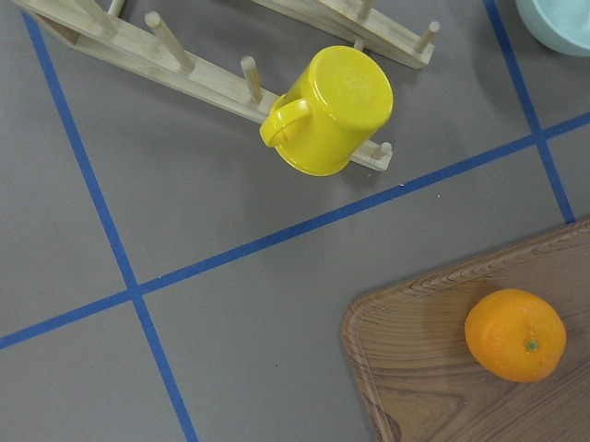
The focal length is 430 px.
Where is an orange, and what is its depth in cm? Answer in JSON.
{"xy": [515, 335], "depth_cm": 32.9}
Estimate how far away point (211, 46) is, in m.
0.39
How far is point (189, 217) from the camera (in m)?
0.39
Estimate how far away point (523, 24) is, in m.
0.40
